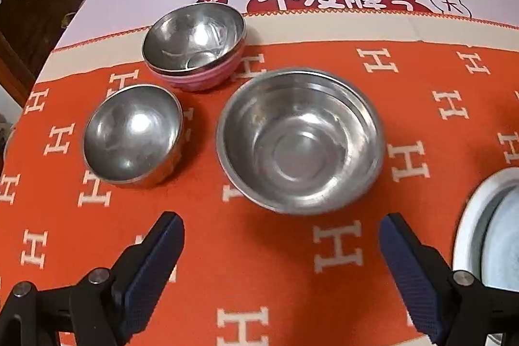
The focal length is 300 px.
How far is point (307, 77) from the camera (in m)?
0.302
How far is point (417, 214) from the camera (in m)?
0.272
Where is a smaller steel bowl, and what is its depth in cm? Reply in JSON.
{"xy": [131, 141], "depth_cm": 28.0}
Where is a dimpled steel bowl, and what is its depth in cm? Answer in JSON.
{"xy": [299, 139], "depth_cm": 31.4}
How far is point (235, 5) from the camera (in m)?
0.444
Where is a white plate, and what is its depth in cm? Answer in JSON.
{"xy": [516, 232], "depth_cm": 23.9}
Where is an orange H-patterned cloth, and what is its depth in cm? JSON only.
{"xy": [278, 328], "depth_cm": 22.1}
